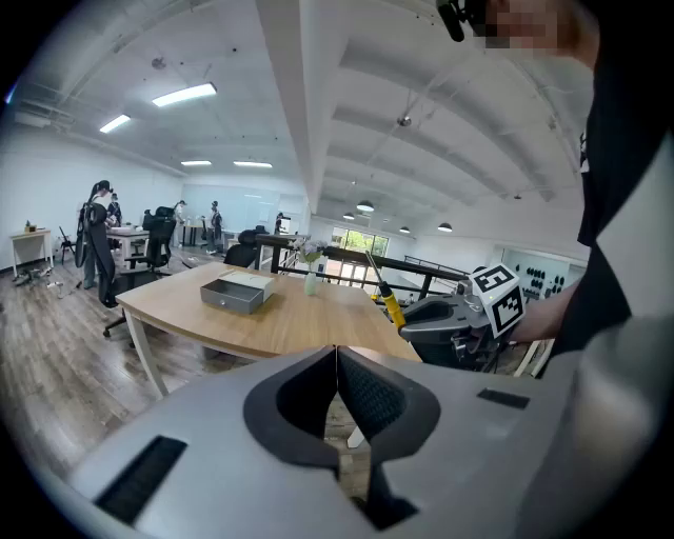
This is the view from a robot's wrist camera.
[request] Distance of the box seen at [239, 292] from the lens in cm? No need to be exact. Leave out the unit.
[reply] 67
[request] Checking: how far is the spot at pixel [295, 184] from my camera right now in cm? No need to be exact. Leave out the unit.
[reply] 502
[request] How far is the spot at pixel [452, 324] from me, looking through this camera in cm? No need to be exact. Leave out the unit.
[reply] 19
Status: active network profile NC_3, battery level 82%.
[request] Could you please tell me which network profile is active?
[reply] The active network profile is NC_3.
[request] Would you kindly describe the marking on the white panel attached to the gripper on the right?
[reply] It has bold black-and-white square markers, like printed fiducial tags.
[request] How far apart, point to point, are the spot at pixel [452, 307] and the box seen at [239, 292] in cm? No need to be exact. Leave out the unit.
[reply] 79
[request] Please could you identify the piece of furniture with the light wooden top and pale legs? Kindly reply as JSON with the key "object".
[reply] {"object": "table"}
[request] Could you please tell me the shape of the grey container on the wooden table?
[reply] Rectangular, with an open top
